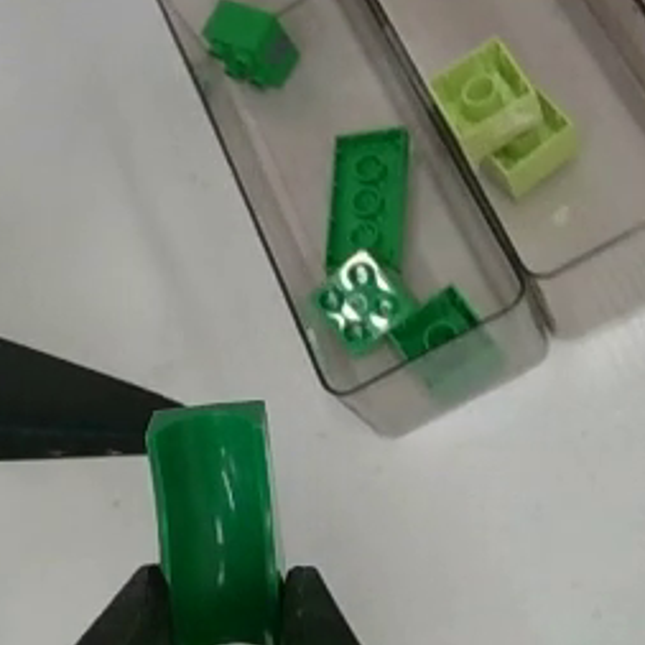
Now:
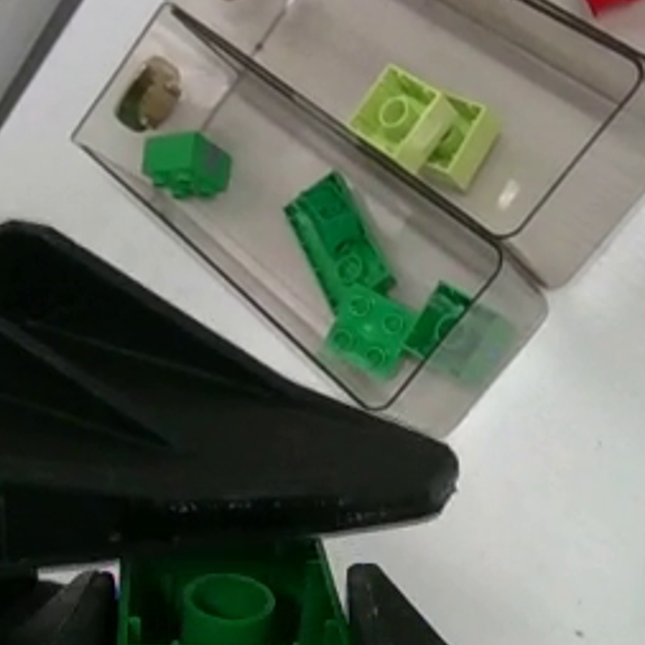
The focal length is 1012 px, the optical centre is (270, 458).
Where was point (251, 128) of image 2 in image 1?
[331, 34]
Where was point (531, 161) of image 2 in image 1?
[595, 200]
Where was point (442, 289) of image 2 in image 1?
[450, 292]
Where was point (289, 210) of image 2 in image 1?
[336, 142]
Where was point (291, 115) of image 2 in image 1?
[378, 40]
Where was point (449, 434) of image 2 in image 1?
[397, 437]
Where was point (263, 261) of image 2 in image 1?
[288, 179]
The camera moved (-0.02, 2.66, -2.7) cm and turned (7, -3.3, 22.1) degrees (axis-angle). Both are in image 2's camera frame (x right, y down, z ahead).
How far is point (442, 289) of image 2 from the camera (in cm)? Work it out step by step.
Match in image 1: (450, 292)
Lens distortion: small
Without the rotation = (450, 292) rotated by (-7, 3.3, -22.1) degrees = (454, 347)
Shift in y = 347 - 289 = 58 px
Pixels from centre = 347 - 458 = -111 px
Depth = (focal length · move down - pixels from centre · move ahead) / shift = (1012 · 2.66 - (-111) · (-2.7)) / 58 = (2691.92 - 299.7) / 58 = 2392.22 / 58 = 41.2 cm
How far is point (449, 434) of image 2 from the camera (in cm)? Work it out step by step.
Match in image 1: (397, 437)
Lens distortion: small
Without the rotation = (397, 437) rotated by (-7, 3.3, -22.1) degrees = (462, 500)
Shift in y = 500 - 434 = 66 px
Pixels from centre = 500 - 458 = 42 px
Depth = (focal length · move down - pixels from centre · move ahead) / shift = (1012 · 2.66 - 42 · (-2.7)) / 66 = (2691.92 - (-113.4)) / 66 = 2805.32 / 66 = 42.5 cm
